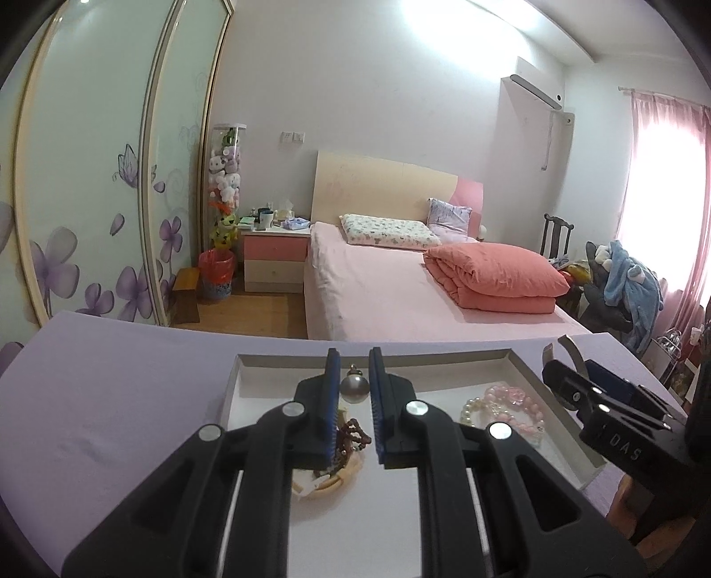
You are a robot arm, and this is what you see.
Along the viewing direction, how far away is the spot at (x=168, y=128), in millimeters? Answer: roughly 1037 mm
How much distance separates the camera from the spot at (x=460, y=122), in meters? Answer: roughly 1.908 m
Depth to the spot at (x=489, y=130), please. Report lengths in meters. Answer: roughly 1.972 m
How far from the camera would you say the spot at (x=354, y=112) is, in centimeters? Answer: roughly 176.4 cm
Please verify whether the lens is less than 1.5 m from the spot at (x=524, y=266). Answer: yes
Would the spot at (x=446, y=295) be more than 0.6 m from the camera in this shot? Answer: yes
